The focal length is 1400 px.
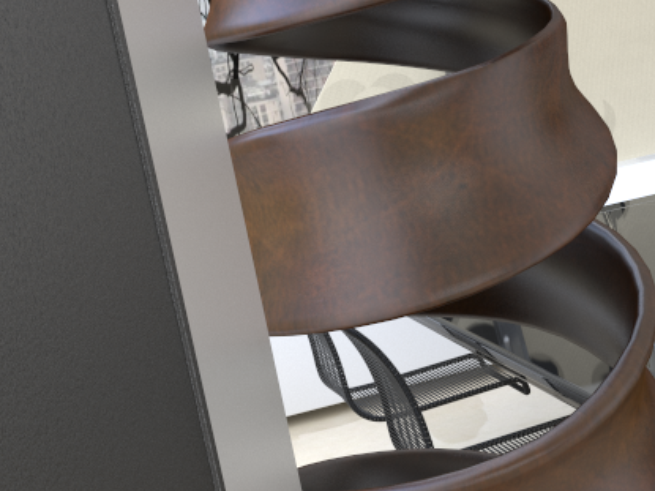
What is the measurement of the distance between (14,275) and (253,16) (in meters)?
1.12

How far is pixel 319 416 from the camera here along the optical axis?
605 cm

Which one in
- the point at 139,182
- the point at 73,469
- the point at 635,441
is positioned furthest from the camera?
the point at 635,441

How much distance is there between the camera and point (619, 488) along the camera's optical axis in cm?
149

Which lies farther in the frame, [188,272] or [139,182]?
[188,272]

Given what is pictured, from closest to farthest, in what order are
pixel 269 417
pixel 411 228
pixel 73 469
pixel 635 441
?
1. pixel 73 469
2. pixel 269 417
3. pixel 411 228
4. pixel 635 441

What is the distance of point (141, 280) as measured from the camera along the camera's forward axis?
498 mm

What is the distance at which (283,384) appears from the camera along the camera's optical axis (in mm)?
5921

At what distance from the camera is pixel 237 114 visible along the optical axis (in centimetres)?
618

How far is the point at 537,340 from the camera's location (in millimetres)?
3365

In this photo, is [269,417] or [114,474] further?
[269,417]

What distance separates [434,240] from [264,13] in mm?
291

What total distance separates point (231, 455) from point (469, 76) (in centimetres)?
73

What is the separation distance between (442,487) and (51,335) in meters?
1.07

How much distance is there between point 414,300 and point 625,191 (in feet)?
16.4

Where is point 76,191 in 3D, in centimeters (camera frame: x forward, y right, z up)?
(43, -8, 2)

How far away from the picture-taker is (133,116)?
0.54m

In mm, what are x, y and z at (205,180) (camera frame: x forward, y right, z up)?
(850, -74, 39)

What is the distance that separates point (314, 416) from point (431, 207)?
4.73 metres

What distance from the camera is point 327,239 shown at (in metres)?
1.43

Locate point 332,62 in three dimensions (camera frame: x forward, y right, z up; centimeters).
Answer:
(620, 2, 81)

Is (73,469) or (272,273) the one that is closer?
(73,469)

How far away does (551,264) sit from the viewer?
1751 mm
